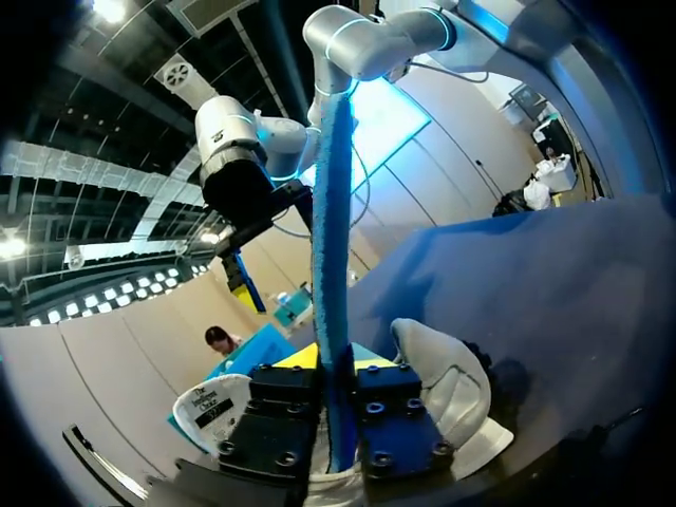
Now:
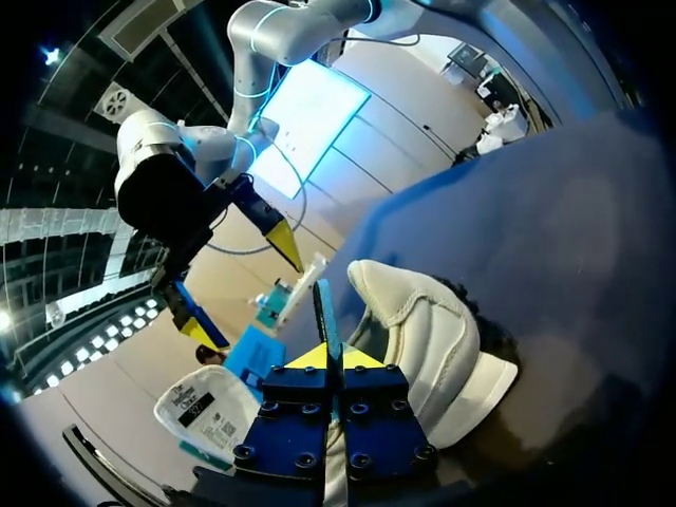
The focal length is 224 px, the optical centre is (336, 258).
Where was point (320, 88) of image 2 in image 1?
[382, 104]
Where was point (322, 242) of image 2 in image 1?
[356, 256]
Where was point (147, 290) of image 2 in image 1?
[172, 259]
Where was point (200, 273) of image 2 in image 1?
hidden
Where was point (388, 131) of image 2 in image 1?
[441, 160]
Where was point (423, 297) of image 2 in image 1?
[454, 365]
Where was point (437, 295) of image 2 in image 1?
[467, 366]
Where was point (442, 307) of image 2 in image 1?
[467, 377]
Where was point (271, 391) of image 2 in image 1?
on the gripper
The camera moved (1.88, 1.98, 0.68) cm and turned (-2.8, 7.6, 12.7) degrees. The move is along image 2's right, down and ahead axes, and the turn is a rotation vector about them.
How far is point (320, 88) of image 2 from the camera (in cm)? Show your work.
In image 1: (382, 104)
Lens distortion: too large to triangulate
Estimated depth ≈ 129.7 cm
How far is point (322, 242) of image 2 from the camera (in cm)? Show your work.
In image 1: (356, 256)
Lens distortion: small
Without the rotation = (356, 256) rotated by (2.8, -7.6, -12.7) degrees = (324, 244)
Shift in x = 324 - 322 = 2 px, too small to triangulate
Estimated depth ≈ 225.0 cm
